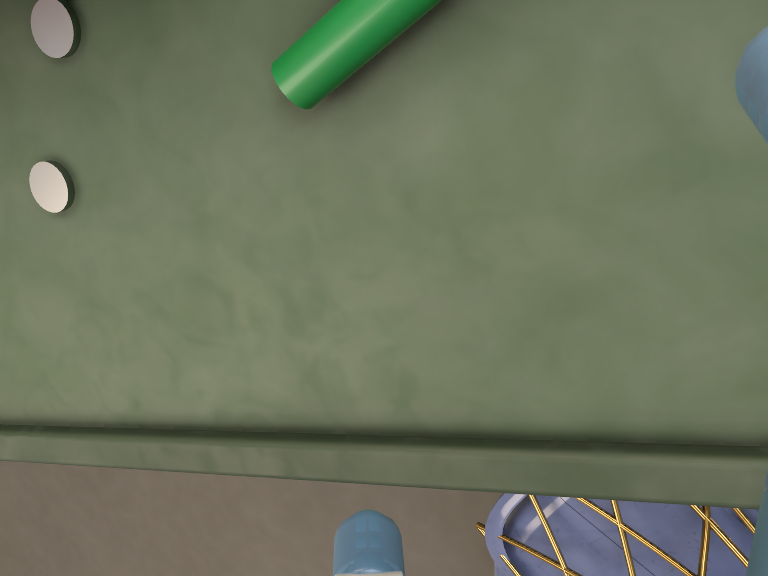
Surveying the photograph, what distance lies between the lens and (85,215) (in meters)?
0.398

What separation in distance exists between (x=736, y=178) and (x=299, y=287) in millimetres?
206

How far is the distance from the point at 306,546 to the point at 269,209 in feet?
4.385

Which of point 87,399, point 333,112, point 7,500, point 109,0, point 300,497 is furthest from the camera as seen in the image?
point 7,500

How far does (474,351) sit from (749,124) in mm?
149

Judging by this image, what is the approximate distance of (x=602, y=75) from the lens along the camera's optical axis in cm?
26.4

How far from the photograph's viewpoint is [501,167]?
291 millimetres

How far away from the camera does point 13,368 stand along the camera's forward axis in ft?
1.544

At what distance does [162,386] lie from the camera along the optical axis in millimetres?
417

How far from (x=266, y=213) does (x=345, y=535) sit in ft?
0.675

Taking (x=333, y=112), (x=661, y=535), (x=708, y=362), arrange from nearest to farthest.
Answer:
(x=708, y=362) → (x=333, y=112) → (x=661, y=535)

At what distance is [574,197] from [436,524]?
3.903 ft

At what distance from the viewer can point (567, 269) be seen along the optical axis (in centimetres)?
29.4

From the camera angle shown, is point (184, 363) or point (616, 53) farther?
point (184, 363)

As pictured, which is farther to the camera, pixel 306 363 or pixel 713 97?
pixel 306 363

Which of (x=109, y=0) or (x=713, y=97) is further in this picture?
(x=109, y=0)

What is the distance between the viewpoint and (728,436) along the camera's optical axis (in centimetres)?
28.9

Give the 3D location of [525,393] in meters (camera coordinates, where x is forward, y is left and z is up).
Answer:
(0.320, -0.067, -0.050)

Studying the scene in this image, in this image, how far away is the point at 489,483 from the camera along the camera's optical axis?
0.326m

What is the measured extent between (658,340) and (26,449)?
1.364 feet

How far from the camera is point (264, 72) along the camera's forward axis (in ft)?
1.057

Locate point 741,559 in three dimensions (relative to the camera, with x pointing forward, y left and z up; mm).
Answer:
(784, -413, -314)

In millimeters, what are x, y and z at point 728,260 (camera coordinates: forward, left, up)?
(267, -136, 11)
